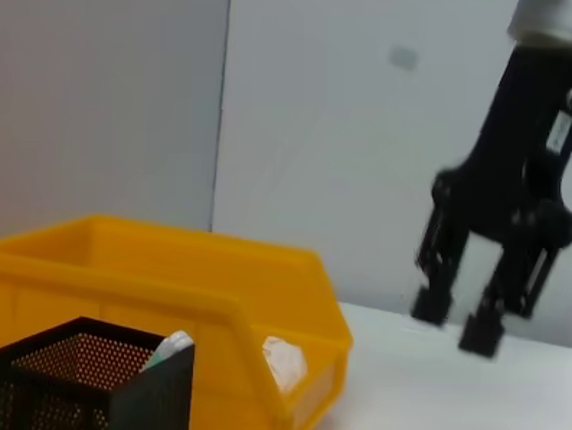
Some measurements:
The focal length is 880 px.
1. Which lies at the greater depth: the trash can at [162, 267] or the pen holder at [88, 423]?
the trash can
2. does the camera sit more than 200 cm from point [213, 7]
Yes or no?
no
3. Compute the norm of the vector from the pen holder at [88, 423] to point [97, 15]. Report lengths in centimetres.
approx. 42.7 cm
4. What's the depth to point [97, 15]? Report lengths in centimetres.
approx. 72.6 cm
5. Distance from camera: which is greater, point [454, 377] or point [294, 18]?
point [294, 18]
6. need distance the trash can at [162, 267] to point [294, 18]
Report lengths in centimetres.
approx. 38.2 cm
